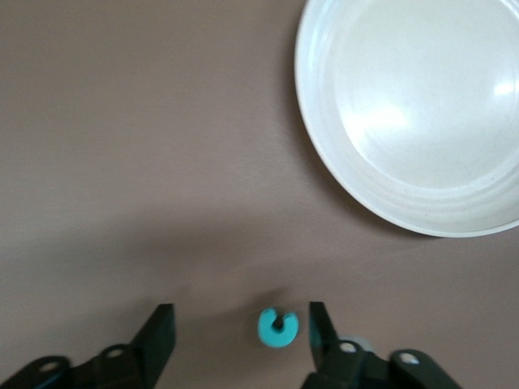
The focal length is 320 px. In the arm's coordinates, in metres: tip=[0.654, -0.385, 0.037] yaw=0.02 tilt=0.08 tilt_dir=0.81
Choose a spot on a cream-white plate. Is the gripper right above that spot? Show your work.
Cream-white plate: at (422, 121)
Going straight down, the gripper lands at: (242, 289)
Error right in the image ≈ 0.123 m
Error up in the image ≈ 0.111 m
Image right, in the arm's axes = (cos(yaw), sin(yaw)) = (cos(0.02), sin(0.02)) = (1.000, 0.020)
Image up, in the arm's axes = (-sin(yaw), cos(yaw)) = (-0.020, 1.000)
Move = error right × image right + error up × image up = 0.123 × (1.000, 0.020) + 0.111 × (-0.020, 1.000) = (0.121, 0.113) m
Target = tip + move = (0.654, -0.385) + (0.121, 0.113) = (0.775, -0.272) m
Distance to move = √(0.121² + 0.113²) = 0.166 m
Lined up (within 0.02 m)? 0.166 ≥ 0.02, so no
